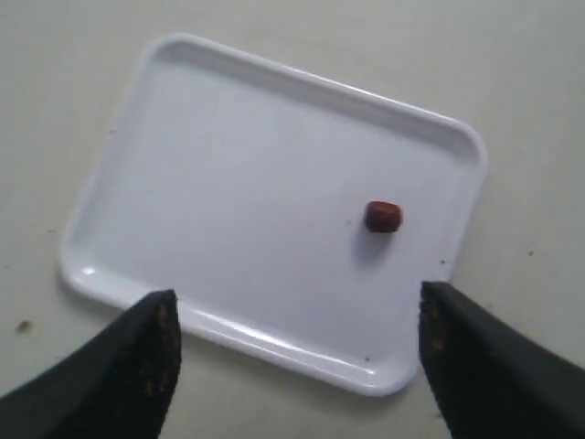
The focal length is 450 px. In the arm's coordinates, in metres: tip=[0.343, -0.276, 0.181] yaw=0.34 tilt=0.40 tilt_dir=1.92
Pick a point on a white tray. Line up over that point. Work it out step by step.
White tray: at (244, 164)
Spot straight below the gripper: (294, 257)
Error right in the picture ~ -0.036 m
Error up in the picture ~ 0.066 m
Picture right, in the arm's axes = (cos(yaw), sin(yaw)) = (cos(0.34), sin(0.34)) = (0.943, 0.333)
Picture up, in the arm's axes = (-sin(yaw), cos(yaw)) = (-0.333, 0.943)
Move = error right * picture right + error up * picture up = -0.036 * (0.943, 0.333) + 0.066 * (-0.333, 0.943) = (-0.056, 0.050) m
Goal = tip + move = (0.343, -0.276) + (-0.056, 0.050) = (0.287, -0.226) m
Distance to move = sqrt((-0.056)**2 + 0.050**2) = 0.075 m
Lined up before the move (within 0.02 m)? 0.075 >= 0.02, so no
